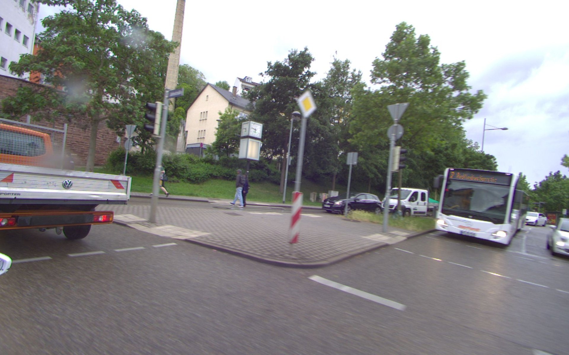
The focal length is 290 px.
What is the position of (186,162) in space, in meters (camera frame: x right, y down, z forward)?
(-7.90, -1.78, 23.30)

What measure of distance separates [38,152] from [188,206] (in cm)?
790

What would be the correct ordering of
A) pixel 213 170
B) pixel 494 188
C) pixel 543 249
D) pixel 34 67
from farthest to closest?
pixel 213 170 > pixel 34 67 > pixel 543 249 > pixel 494 188

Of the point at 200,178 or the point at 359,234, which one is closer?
the point at 359,234

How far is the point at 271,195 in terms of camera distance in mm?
24693

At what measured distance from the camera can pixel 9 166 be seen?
5.10 meters

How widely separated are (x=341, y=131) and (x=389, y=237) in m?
18.8

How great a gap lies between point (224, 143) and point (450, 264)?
2253 centimetres

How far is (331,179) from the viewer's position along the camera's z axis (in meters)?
38.8

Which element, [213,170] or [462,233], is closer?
[462,233]

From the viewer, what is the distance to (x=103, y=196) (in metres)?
4.40

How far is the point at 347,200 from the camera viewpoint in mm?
14677

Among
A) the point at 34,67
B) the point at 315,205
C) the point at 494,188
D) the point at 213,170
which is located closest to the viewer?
the point at 494,188

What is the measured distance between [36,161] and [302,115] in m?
4.99

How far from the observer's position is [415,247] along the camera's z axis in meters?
9.19

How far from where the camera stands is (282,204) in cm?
1982

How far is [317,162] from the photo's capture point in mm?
27881

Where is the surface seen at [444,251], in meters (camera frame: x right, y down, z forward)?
(4.96, 1.99, 9.11)

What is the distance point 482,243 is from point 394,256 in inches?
291

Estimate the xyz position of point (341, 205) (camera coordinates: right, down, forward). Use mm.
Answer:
(3301, 1137, 17450)

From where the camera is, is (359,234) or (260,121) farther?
(260,121)

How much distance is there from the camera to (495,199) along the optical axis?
12709 millimetres

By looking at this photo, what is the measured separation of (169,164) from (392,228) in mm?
17253
